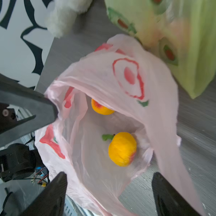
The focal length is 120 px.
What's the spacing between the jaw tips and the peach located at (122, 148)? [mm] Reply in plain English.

The distance from the fingertips to the peach located at (122, 148) is 106 millimeters.

